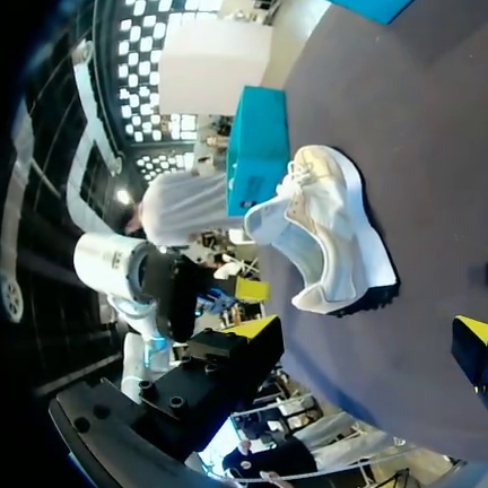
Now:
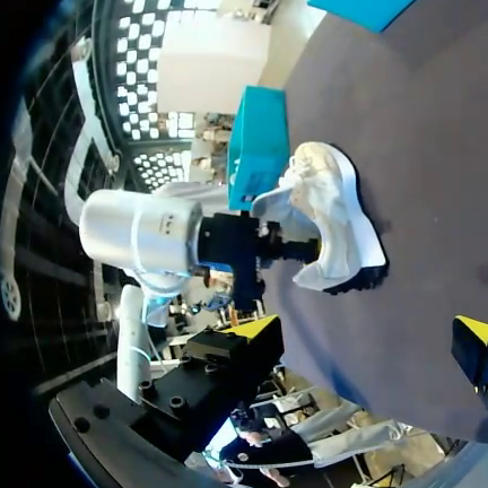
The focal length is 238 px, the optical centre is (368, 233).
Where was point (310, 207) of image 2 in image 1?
[310, 219]
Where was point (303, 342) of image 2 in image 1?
[306, 354]
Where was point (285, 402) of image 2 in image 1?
[288, 405]
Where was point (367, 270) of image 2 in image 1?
[376, 290]
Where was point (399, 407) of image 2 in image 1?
[407, 428]
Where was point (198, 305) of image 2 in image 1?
[200, 308]
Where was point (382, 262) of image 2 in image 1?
[392, 281]
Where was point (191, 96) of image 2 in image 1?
[193, 98]
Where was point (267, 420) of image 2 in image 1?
[270, 423]
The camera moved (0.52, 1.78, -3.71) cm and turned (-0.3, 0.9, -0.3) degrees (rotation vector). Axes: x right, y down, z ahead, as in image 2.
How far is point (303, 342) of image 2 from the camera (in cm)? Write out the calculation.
Same point in image 1: (306, 354)
Lens distortion: too large to triangulate
Estimated depth ≈ 63.2 cm
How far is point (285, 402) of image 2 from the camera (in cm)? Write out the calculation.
Same point in image 1: (288, 405)
Lens distortion: too large to triangulate
Estimated depth ≈ 299.7 cm
